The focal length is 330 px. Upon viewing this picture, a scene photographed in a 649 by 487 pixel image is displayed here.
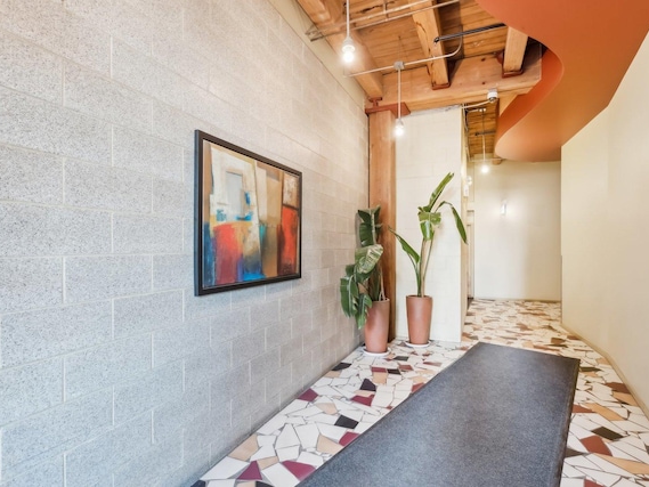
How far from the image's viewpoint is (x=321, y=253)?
3.12 meters

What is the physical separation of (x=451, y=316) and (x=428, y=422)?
220 centimetres

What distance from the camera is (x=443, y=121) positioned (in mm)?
4339

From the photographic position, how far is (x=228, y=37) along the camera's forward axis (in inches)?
79.1

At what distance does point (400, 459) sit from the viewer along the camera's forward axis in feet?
6.39

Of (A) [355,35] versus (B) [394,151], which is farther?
(B) [394,151]

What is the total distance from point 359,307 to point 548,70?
3.15 metres

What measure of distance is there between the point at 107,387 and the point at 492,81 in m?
4.41

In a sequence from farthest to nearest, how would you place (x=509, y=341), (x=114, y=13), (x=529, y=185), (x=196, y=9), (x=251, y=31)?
(x=529, y=185), (x=509, y=341), (x=251, y=31), (x=196, y=9), (x=114, y=13)

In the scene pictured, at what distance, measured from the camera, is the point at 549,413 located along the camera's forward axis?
2461mm

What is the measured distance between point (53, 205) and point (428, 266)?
4051mm

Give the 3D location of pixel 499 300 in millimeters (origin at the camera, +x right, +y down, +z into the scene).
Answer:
(4016, 1310, 7458)

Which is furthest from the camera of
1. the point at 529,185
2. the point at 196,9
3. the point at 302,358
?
the point at 529,185

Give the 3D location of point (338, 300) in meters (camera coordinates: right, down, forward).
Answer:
(0.15, 0.60, 3.45)

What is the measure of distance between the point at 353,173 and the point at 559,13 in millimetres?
2242

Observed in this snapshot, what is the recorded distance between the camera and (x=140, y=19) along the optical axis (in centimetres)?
150

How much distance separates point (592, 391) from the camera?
2.83 meters

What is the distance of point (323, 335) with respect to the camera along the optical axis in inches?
125

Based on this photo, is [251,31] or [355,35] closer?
[251,31]

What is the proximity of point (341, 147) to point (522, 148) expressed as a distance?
333 cm

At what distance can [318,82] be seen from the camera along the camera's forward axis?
10.2ft

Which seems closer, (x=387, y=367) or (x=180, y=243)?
(x=180, y=243)

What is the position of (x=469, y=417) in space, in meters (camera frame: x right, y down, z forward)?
(1.07, 1.28, 2.40)
